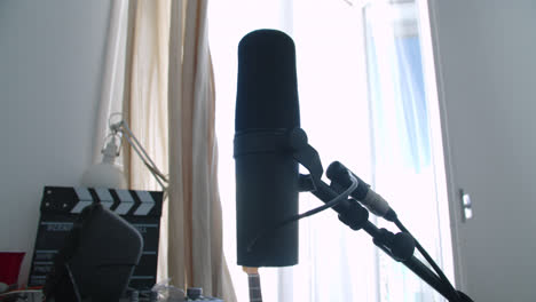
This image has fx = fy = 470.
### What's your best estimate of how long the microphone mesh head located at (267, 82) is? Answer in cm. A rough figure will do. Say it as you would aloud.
eight centimetres

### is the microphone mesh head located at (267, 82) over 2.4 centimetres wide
yes

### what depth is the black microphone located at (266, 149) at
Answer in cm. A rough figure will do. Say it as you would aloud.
thirty-seven centimetres

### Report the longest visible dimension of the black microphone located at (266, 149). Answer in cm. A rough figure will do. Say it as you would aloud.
nineteen centimetres

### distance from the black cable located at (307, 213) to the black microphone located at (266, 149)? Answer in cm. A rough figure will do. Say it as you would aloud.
six centimetres

